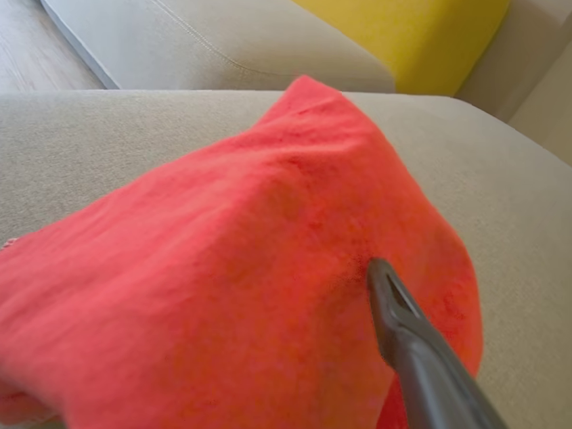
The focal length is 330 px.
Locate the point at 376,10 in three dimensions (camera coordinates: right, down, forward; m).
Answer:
(0.240, -0.540, 0.866)

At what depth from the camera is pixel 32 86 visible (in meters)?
0.88

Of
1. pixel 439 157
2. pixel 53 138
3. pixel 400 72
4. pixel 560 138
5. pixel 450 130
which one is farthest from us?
pixel 560 138

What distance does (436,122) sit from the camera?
513 mm

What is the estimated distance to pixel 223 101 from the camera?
344 mm

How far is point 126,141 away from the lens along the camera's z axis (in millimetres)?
253

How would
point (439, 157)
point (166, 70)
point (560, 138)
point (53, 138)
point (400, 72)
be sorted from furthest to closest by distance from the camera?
1. point (560, 138)
2. point (400, 72)
3. point (166, 70)
4. point (439, 157)
5. point (53, 138)

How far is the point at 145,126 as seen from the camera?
274mm

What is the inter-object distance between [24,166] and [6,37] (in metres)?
1.19

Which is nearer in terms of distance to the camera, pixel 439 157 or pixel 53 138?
pixel 53 138

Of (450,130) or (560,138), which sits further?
(560,138)

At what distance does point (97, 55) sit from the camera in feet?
2.78

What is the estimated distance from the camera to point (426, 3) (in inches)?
30.68

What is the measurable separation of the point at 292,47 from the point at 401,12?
40.0 cm

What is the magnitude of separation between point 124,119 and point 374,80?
62.0 cm

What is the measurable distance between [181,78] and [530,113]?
44.55 inches

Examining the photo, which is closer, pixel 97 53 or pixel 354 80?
pixel 354 80

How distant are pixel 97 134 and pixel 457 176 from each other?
37.3 cm

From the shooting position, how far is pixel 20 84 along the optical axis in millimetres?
869

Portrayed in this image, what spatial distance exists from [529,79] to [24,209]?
122.2cm

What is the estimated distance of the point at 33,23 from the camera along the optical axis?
44.57 inches

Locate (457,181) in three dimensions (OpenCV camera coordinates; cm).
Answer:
(20.1, -3.8, 38.2)

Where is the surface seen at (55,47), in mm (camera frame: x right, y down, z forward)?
(-731, -529, 1058)
